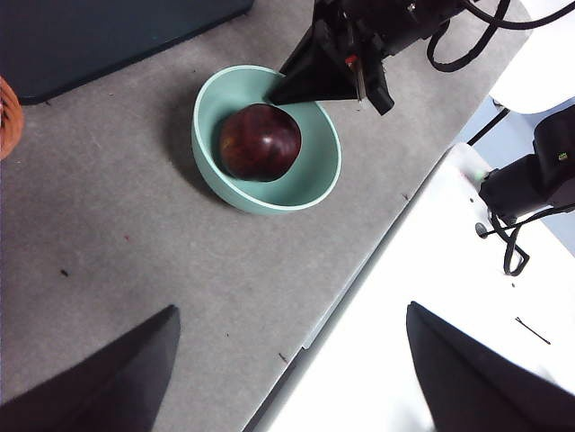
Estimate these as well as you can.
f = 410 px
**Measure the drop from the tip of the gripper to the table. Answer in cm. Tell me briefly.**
The tips are 17.7 centimeters up.

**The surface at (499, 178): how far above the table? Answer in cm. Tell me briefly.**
Its height is 3.4 centimeters.

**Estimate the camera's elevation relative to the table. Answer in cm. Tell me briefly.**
It's 28.7 centimeters up.

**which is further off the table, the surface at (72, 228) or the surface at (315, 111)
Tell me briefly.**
The surface at (315, 111) is higher.

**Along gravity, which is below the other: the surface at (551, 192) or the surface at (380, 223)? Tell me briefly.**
It's the surface at (380, 223).

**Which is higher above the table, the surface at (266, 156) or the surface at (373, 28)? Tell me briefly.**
The surface at (373, 28) is higher.

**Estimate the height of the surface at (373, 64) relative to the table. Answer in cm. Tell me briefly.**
It's 11.8 centimeters up.

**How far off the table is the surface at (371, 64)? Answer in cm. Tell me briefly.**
It's 11.8 centimeters up.

